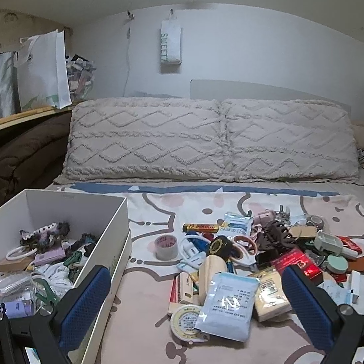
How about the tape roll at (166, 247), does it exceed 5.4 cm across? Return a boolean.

false

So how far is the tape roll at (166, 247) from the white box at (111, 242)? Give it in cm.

12.4

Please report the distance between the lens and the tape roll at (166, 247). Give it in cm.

37.6

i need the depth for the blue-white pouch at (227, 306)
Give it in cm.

24.0

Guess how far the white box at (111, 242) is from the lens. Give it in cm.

27.5

